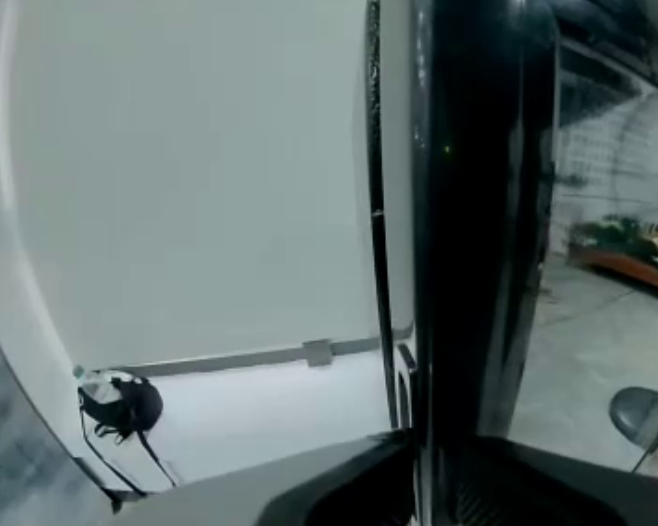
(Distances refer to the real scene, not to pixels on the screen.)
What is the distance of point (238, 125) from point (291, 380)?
708 millimetres

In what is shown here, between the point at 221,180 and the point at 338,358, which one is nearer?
the point at 221,180

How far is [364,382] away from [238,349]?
1.336 feet

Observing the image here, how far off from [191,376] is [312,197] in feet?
2.390

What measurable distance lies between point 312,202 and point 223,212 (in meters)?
0.220

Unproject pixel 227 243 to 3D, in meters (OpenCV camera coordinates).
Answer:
(-0.262, -0.052, 0.757)

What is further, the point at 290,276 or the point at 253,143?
the point at 290,276

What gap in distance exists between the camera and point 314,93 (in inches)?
24.74

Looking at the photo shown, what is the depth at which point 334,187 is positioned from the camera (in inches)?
27.71

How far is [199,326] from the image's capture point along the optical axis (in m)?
0.853

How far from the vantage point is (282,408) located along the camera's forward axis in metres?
0.774

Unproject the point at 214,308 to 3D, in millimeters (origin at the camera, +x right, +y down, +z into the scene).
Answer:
(-332, 122, 828)

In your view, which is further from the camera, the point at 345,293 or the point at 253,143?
the point at 345,293

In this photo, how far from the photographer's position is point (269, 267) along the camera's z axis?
78.2 cm

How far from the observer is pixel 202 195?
2.331 ft

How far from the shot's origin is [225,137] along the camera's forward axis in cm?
66.7

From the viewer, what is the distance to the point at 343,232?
0.750 metres
